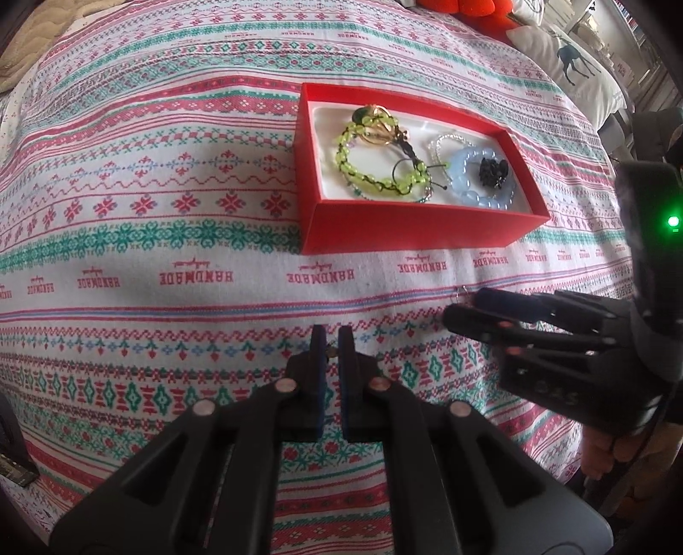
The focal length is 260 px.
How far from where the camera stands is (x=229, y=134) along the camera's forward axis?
161 millimetres

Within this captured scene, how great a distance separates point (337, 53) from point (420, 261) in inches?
8.82

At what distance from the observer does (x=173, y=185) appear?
13.9 cm

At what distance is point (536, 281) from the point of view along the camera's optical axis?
19.0 centimetres

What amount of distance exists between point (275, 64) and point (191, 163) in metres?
0.139

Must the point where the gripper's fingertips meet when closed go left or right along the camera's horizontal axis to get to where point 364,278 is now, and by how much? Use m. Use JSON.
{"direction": "right", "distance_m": 0.021}

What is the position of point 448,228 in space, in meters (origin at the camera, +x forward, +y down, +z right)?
(0.143, -0.024, 0.070)

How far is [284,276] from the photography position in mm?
144

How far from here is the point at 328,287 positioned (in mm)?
151

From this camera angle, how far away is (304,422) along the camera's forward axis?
0.222 ft

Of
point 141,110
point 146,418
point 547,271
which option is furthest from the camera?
point 547,271

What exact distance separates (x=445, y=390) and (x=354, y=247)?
0.108m

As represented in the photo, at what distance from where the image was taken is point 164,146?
14.1 cm

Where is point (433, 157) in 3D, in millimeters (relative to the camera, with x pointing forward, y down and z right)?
(159, -77, 70)

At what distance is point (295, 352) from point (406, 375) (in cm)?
6.7

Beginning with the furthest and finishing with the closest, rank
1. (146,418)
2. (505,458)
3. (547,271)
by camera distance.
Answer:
1. (547,271)
2. (146,418)
3. (505,458)

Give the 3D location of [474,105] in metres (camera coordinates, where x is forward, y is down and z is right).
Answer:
(0.256, -0.215, 0.187)

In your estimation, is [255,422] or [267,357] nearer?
[255,422]

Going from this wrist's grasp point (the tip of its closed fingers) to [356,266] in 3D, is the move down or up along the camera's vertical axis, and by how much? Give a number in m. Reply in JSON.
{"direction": "up", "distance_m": 0.036}

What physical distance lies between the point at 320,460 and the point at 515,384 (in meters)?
0.101

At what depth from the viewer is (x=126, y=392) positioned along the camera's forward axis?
100 millimetres

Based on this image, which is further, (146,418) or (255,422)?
(146,418)

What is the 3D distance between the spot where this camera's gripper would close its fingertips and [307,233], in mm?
54

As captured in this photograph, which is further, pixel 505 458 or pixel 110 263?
pixel 110 263

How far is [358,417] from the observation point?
0.069 meters

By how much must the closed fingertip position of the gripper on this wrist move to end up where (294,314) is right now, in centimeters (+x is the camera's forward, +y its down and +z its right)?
(0.7, -1.1, -1.9)

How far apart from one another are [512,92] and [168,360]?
0.572m
